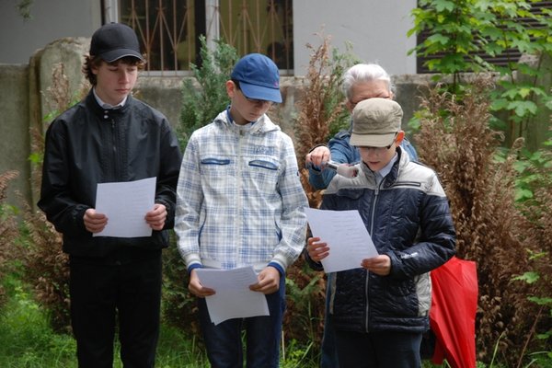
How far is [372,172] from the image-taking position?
5.79 m

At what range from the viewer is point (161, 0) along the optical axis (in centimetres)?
1298

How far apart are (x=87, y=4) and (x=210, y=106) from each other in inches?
199

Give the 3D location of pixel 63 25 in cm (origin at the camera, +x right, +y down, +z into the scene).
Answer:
(-212, -158, 1372)

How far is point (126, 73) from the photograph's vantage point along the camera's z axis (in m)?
6.38

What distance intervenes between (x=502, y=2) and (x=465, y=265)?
17.0ft

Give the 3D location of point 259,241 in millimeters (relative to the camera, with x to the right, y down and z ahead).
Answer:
(-73, 259, 6205)

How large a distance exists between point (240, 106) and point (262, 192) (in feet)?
1.33

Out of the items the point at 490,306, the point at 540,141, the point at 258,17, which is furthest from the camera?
the point at 258,17

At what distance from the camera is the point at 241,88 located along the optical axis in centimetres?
619

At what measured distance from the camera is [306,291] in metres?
8.39

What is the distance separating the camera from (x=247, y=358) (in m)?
6.33

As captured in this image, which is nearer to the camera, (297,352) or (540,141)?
(297,352)

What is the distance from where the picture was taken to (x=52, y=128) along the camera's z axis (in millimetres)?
6388

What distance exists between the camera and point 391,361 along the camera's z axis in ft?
18.8

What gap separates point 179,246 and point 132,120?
68 cm

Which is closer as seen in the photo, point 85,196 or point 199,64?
point 85,196

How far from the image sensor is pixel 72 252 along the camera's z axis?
6.38 metres

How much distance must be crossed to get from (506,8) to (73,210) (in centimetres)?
564

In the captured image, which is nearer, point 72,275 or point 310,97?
point 72,275

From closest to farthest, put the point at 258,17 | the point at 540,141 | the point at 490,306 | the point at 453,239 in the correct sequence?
the point at 453,239, the point at 490,306, the point at 540,141, the point at 258,17

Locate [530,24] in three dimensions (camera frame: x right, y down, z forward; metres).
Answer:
(2.24, -1.41, 12.14)

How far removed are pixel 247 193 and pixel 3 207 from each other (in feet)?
13.7
